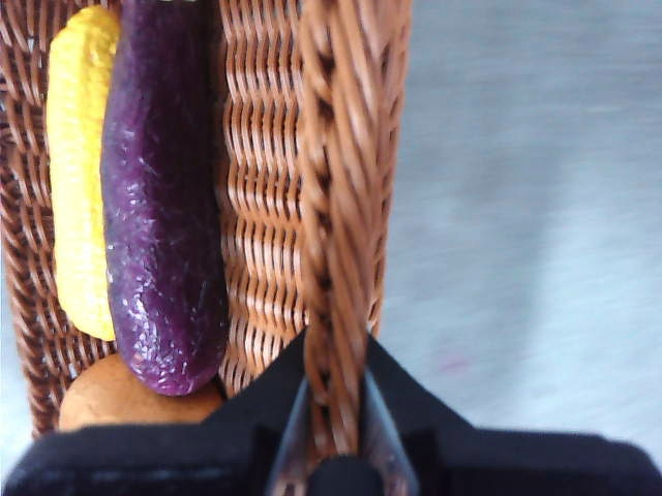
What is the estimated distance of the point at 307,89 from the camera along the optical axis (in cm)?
9.0

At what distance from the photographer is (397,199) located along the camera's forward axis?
0.206 meters

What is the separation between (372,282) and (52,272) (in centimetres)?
15.0

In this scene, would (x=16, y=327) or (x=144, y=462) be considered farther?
(x=16, y=327)

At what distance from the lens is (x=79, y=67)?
15.9cm

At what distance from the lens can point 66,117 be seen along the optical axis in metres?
0.161

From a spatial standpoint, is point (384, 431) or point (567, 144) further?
point (567, 144)

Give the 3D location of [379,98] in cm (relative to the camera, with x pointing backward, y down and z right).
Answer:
(-8.7, -2.8, 0.7)

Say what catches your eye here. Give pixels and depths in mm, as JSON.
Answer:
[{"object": "yellow corn cob", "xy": [79, 164], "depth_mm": 163}, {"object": "dark purple eggplant", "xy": [160, 196], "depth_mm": 144}, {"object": "tan potato", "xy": [115, 398], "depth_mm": 170}]

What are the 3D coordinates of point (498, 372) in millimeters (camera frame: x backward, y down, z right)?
(-199, 54, 68)

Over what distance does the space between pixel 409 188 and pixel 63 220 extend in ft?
0.444

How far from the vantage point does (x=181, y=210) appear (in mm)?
148

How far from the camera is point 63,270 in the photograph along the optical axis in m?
0.175

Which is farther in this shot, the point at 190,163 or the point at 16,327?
the point at 16,327

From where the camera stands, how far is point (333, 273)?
9.4 cm

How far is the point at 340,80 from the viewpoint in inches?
3.39

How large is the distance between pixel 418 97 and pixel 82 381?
6.94 inches

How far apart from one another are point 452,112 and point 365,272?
12.0cm
